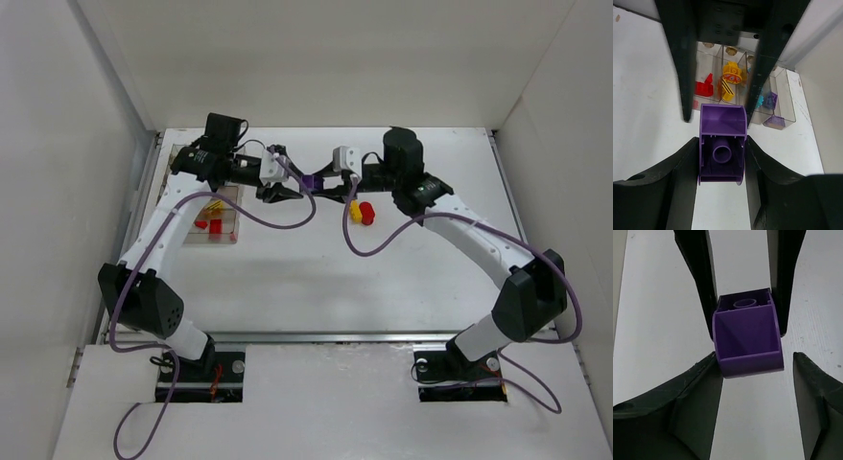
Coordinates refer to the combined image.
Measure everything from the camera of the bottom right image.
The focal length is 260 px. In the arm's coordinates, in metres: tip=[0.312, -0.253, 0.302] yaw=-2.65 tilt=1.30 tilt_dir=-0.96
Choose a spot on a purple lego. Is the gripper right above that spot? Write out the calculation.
Purple lego: at (747, 335)
Where the gripper would land: (756, 357)
Error right in the image ≈ 0.001 m
Error up in the image ≈ 0.008 m
Image right, in the arm's axes = (cos(yaw), sin(yaw)) = (cos(-2.65), sin(-2.65)) = (-0.882, -0.472)
Image up, in the arm's axes = (-sin(yaw), cos(yaw)) = (0.472, -0.882)
Move = error right · image right + error up · image up = 0.001 · (-0.882, -0.472) + 0.008 · (0.472, -0.882) = (0.003, -0.008) m
Goal = tip + move = (0.312, -0.253) + (0.003, -0.008) = (0.315, -0.261) m
Length of the move = √(0.003² + (-0.008)²) = 0.009 m
Lined up (within 0.02 m)? 0.009 < 0.02, so yes
